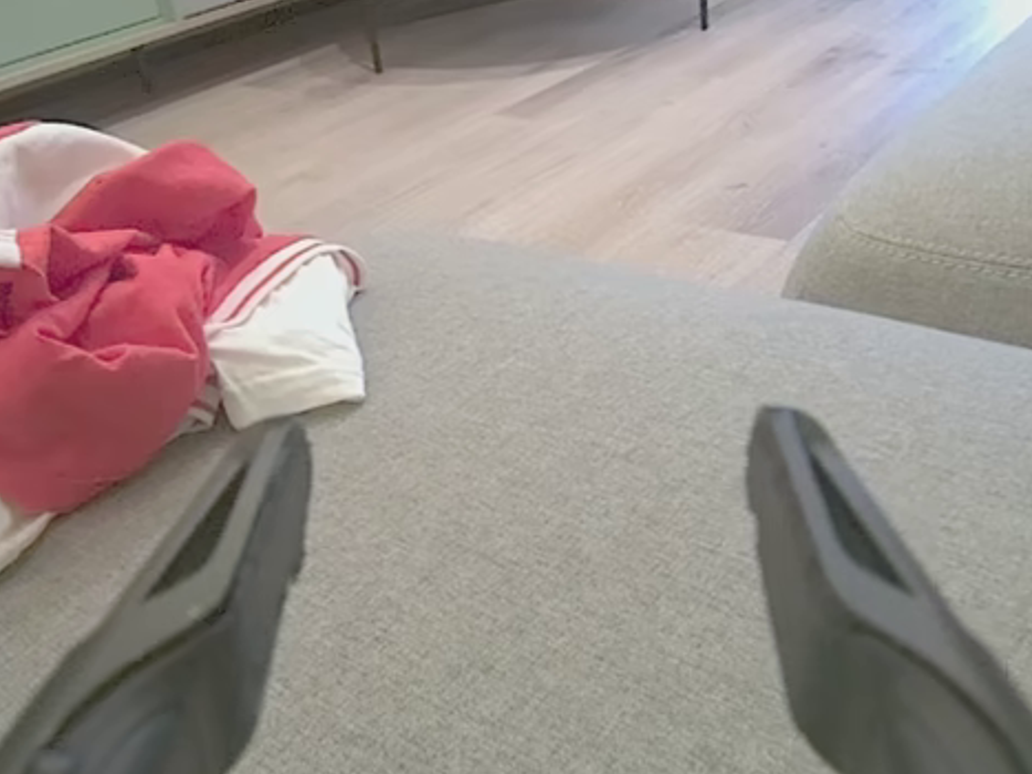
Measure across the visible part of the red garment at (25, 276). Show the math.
True size ≈ 14.2 cm
Edge pixels: (25, 124), (25, 509)
Size in pixels = 509 - 124 = 385 px
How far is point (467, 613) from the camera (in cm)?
30.4
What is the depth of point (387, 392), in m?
0.424
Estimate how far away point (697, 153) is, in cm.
168.4
